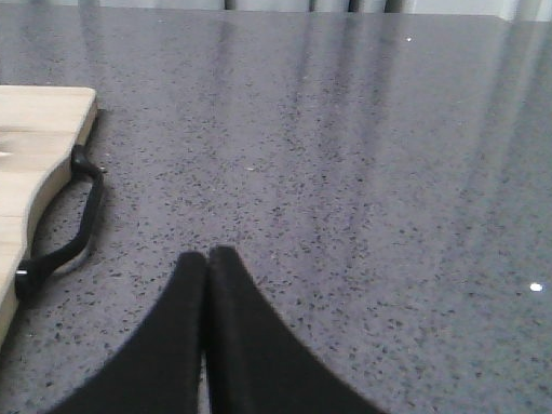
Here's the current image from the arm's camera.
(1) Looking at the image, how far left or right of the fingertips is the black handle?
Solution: Approximately 0.068 m left.
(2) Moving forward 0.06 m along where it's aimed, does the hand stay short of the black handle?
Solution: Yes.
